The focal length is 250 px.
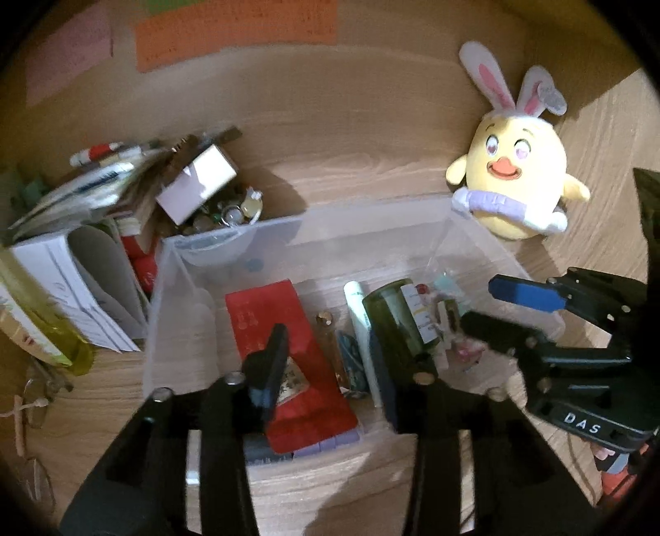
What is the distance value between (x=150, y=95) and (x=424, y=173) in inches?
14.47

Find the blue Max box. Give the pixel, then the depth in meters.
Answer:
(350,358), 0.165 meters

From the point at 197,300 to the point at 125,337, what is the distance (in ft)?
0.252

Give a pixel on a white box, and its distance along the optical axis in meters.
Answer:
[198,185], 0.187 meters

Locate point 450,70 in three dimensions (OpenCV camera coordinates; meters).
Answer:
(0.157, -0.255, 0.228)

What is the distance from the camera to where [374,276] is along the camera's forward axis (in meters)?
0.246

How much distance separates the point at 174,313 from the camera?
141 millimetres

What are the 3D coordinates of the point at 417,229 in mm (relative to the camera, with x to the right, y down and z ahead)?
(84, -35, 232)

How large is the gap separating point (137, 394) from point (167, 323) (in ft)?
0.325

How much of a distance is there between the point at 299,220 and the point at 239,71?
0.563ft

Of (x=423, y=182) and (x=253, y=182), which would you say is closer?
(x=253, y=182)

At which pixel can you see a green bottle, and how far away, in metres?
(395, 316), 0.159 metres

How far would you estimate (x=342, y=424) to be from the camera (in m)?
0.129

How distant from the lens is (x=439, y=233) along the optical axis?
9.63 inches

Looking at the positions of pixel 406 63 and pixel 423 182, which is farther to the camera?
pixel 423 182

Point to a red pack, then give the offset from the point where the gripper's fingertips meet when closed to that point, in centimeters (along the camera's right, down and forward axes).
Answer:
(268, 312), offset (-4.4, -0.1, 4.8)

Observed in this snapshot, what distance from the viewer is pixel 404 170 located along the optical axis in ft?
1.073

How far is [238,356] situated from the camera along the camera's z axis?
18.4 cm

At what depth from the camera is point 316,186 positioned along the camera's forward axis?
30.6 centimetres

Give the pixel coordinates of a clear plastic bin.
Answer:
[372, 210]

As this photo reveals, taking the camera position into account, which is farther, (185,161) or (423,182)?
(423,182)

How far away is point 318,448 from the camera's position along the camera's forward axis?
0.121 metres
